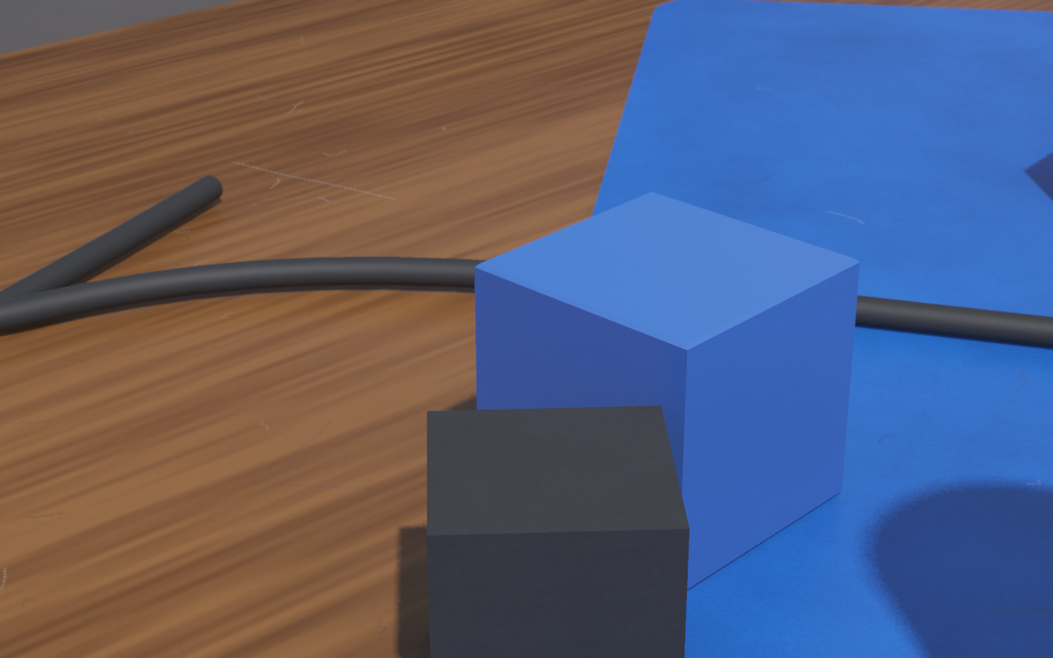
- Which one is deeper in the image, the block @ (686,349) or the spot at (864,305)?
= spot at (864,305)
- What's the z-distance of the cube @ (554,535) from the camera, in centimetres? Leave out the unit.
= 27.9
- Which of these is closer to the viewer: the spot at (785,447) or the spot at (71,252)?
= spot at (785,447)
- Which of the spot at (315,13) and the spot at (507,590) is the camera farther from?
= spot at (315,13)
- Please report the distance between the lens and the spot at (648,247). Answer in centimetres. Leave out the unit.
= 34.6
- Straight-line distance, the cube @ (554,535) to the spot at (708,240), in centimetres? Leave out the unit.
= 8.9
- What's the distance between the block @ (686,349) and the spot at (648,247), in centimetres? Leave out the unit.
= 4.0
